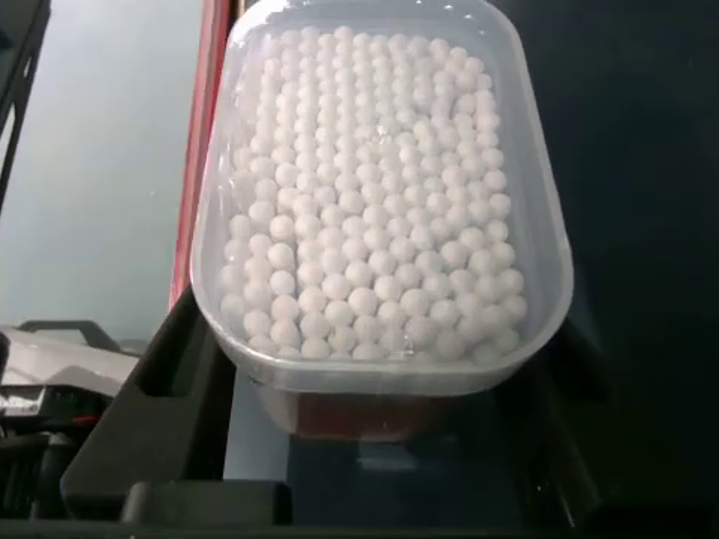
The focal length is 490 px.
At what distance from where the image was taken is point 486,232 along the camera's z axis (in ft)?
0.304

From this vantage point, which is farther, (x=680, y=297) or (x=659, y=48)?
(x=659, y=48)

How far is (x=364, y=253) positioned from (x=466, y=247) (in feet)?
0.061

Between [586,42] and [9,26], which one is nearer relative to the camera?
[586,42]

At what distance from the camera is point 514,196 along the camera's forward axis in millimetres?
96

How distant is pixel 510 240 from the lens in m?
0.092

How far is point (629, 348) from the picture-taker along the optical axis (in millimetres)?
193

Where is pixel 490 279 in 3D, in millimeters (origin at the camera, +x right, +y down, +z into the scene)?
(22, 2, 88)

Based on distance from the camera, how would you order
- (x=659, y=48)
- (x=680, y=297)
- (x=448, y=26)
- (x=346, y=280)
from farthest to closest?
(x=659, y=48) > (x=680, y=297) > (x=448, y=26) > (x=346, y=280)

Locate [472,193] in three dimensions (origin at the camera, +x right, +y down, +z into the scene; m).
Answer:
(0.021, -0.014, 0.095)

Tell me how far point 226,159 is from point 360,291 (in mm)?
36

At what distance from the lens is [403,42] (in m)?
0.107

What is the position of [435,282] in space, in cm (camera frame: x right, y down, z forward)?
(1.3, 0.2, 8.6)

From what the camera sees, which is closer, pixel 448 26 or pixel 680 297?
pixel 448 26

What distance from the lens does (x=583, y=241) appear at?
8.32 inches

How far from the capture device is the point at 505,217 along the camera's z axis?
0.309 ft

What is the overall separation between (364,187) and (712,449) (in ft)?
0.542

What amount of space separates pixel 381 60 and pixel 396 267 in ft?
0.155

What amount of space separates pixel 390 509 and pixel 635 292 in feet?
0.419

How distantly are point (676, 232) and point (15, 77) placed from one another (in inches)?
18.75

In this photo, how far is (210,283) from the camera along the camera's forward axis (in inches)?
3.24

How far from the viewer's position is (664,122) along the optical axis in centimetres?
24.7

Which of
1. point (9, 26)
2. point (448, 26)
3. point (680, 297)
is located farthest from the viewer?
point (9, 26)
